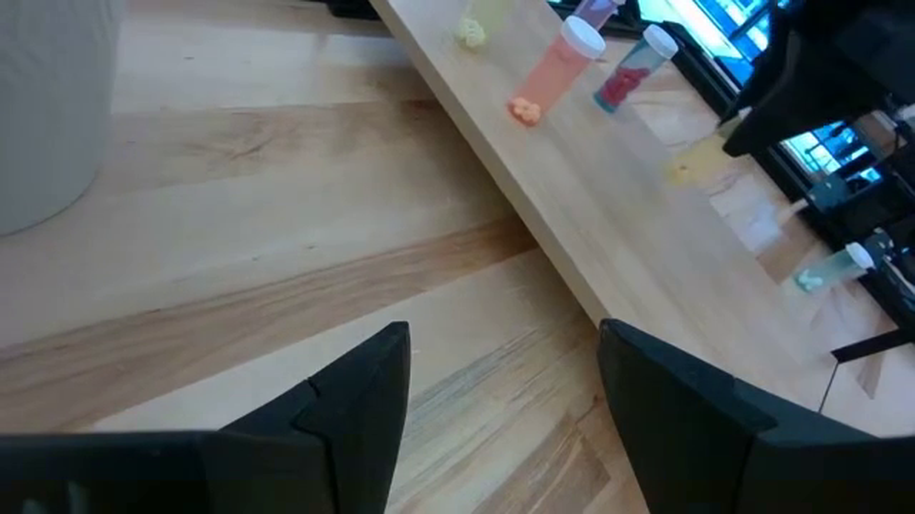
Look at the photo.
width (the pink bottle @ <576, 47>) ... 0.023 meters
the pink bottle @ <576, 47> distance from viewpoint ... 0.251 meters
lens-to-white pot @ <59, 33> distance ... 0.129 meters
